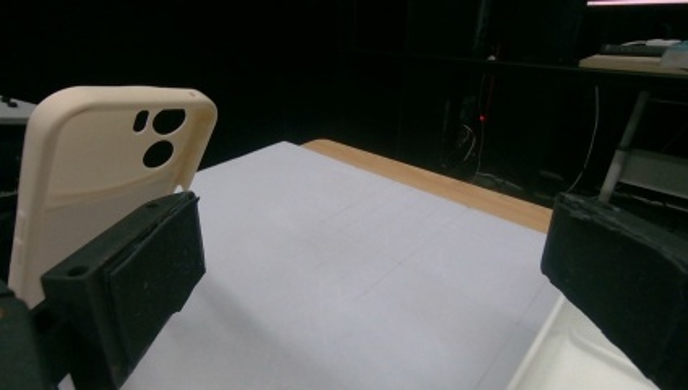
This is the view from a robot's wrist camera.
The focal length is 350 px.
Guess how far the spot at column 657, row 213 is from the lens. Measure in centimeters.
164.7
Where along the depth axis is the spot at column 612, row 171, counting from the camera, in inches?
55.4
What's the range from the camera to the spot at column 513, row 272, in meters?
0.350
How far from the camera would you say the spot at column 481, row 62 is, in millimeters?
1104
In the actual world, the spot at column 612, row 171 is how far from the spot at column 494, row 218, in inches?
52.3
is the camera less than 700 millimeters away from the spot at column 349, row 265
yes
